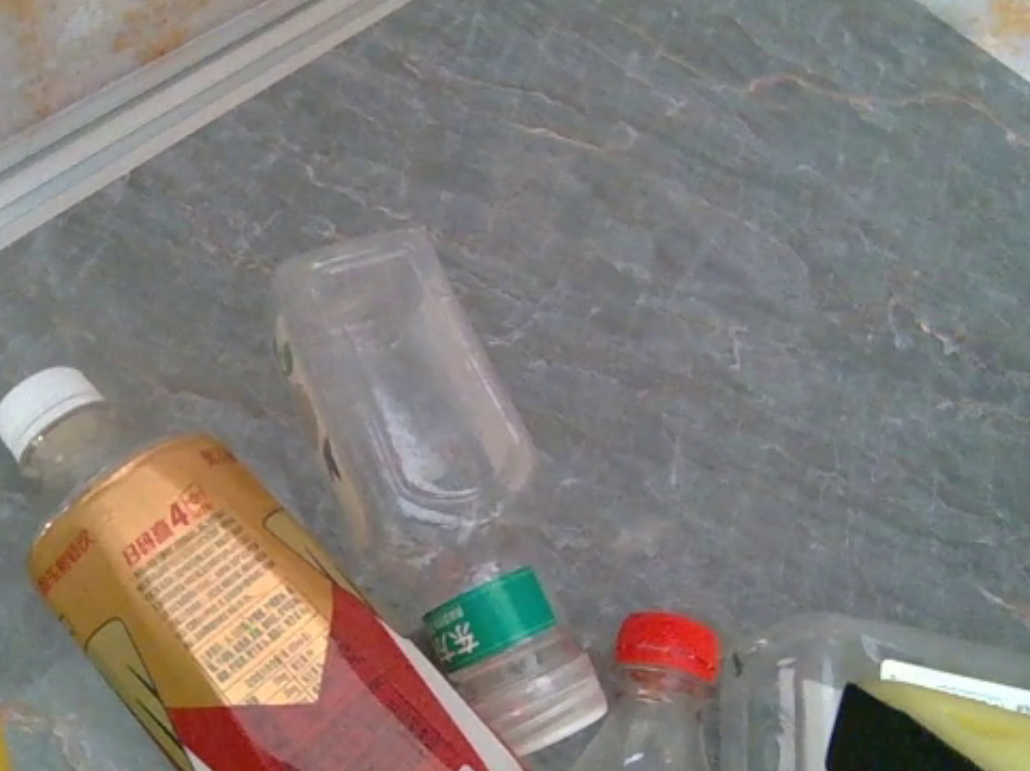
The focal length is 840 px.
What width must the gripper clear to close on the green-banded bottle at (404, 417)? roughly 2.4 in
Which one is deeper in the image, the green-banded bottle at (404, 417) or the red-labelled bottle at (276, 705)? the green-banded bottle
Length of the green-banded bottle at (404, 417)? roughly 6.3 in
